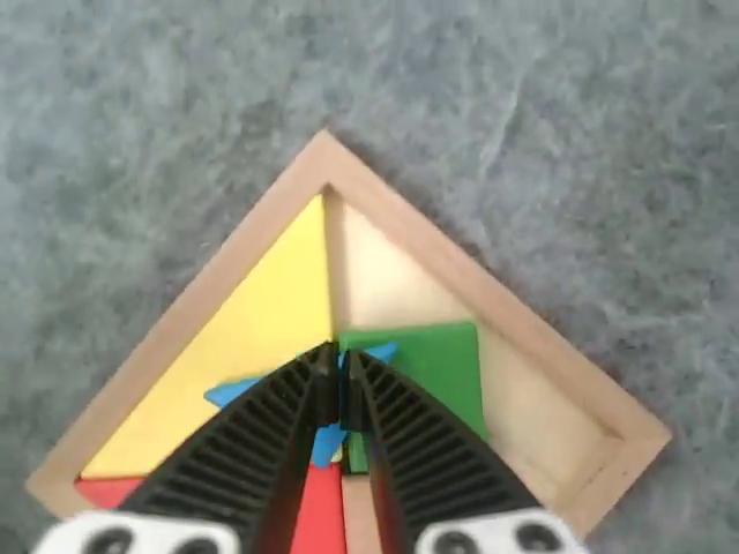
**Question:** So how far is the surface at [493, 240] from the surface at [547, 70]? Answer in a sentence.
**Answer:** It comes to 4.9 centimetres.

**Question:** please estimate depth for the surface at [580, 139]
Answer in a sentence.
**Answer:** It's 14.6 centimetres away.

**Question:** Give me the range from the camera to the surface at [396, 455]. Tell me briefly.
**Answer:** Somewhere near 9.2 centimetres.

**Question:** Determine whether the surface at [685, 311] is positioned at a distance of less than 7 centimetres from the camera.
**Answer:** no

